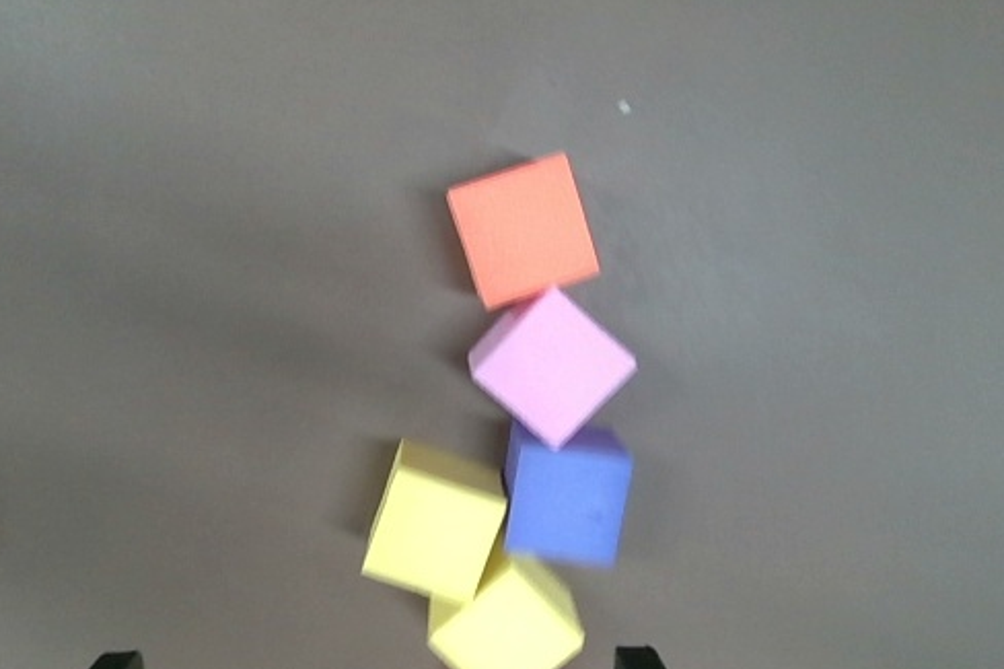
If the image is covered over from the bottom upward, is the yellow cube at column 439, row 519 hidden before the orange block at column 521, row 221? yes
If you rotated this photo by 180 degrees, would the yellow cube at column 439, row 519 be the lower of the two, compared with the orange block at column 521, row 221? no
